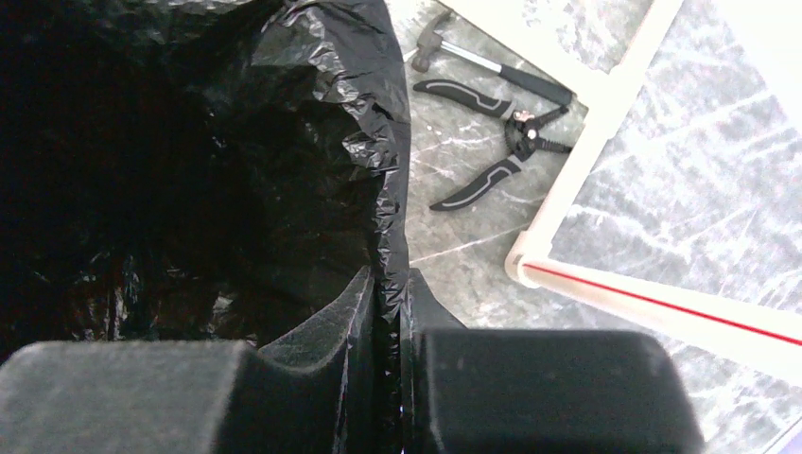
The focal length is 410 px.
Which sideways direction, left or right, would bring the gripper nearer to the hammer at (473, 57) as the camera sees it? right
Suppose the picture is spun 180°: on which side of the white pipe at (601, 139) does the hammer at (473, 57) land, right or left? right
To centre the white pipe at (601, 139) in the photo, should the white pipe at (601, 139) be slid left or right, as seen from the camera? left
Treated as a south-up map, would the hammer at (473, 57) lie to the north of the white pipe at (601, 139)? no
